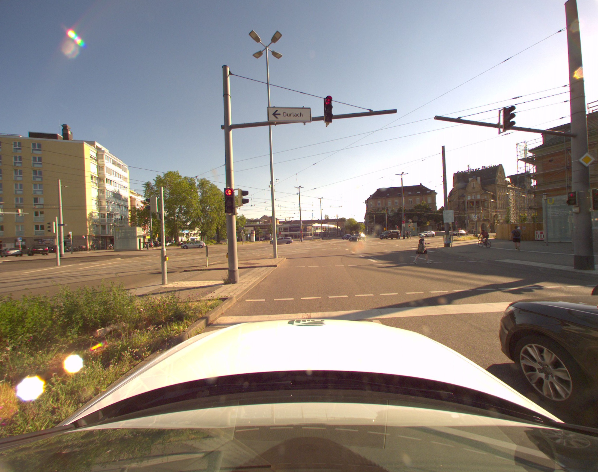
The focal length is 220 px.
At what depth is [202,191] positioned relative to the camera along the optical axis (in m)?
68.4

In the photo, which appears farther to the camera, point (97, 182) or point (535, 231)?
point (97, 182)

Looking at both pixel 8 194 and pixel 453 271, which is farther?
pixel 8 194

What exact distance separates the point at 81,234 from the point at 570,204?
68388mm

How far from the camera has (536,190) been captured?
26946mm

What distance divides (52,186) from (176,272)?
5737cm

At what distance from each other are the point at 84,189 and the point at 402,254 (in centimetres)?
6227

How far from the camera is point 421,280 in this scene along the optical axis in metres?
7.48

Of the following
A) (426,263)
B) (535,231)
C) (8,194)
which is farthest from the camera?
(8,194)

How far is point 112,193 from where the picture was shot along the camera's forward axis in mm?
54972

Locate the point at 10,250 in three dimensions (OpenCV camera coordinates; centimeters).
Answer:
(-4662, 250, 3557)

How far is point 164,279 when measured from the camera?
8046 millimetres

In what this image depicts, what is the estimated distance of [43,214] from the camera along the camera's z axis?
45116 mm

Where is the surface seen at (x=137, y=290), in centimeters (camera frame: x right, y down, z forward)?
(-336, 112, 453)

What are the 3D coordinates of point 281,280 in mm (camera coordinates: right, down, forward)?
(-771, 1598, 7862)

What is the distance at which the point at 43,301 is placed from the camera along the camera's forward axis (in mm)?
3565

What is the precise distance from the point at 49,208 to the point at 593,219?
79.7 meters

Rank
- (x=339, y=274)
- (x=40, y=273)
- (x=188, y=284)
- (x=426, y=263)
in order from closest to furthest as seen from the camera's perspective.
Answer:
(x=188, y=284) < (x=339, y=274) < (x=426, y=263) < (x=40, y=273)

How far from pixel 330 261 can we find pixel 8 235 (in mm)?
65907

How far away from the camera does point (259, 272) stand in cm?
955

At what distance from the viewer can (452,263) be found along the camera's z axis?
11.7 meters

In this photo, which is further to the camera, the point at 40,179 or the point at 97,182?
the point at 97,182

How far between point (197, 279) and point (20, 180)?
6415 centimetres
